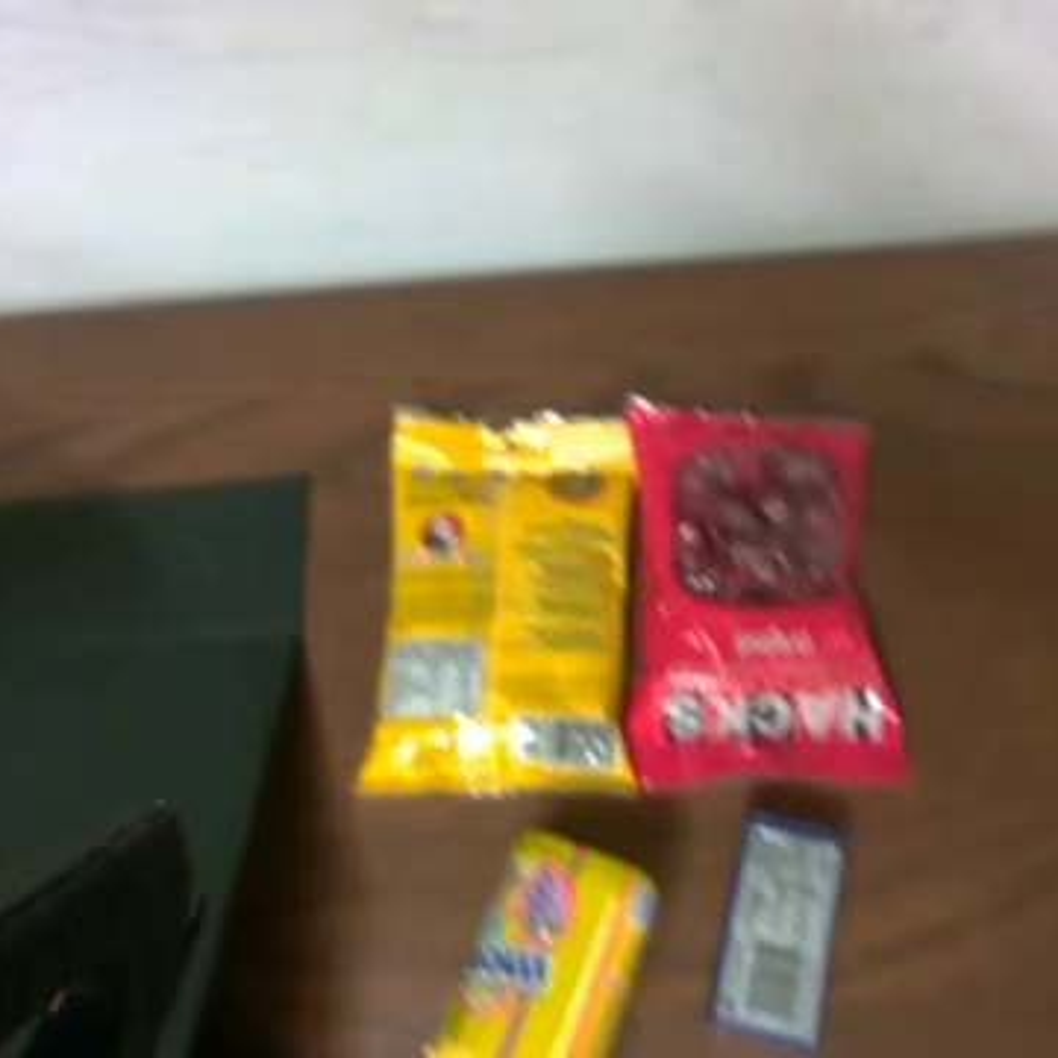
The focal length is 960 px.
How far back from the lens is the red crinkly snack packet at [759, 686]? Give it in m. 0.384 metres.
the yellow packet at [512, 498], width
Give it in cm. 9.8 centimetres.
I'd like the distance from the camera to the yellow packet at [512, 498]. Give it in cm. 41.8 centimetres.
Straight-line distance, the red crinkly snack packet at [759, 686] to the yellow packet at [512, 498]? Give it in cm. 13.3 centimetres.
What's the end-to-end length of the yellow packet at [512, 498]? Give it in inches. 6.4 inches.
